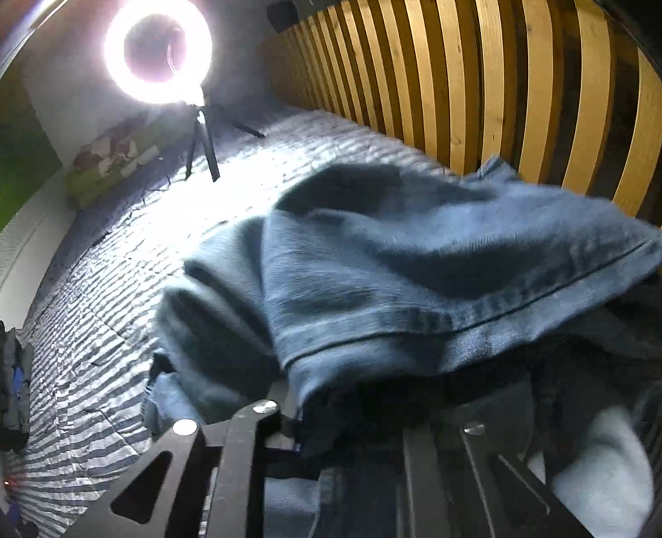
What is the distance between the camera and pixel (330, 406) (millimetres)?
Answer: 84 mm
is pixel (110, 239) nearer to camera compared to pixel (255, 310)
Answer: No
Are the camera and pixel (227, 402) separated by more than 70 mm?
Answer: Yes
